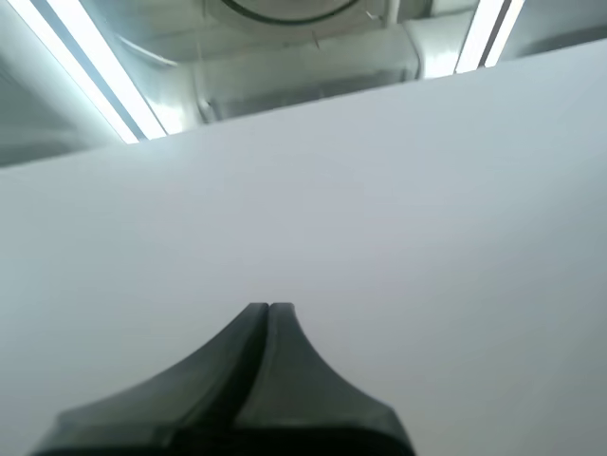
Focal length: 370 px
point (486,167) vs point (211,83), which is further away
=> Point (211,83).
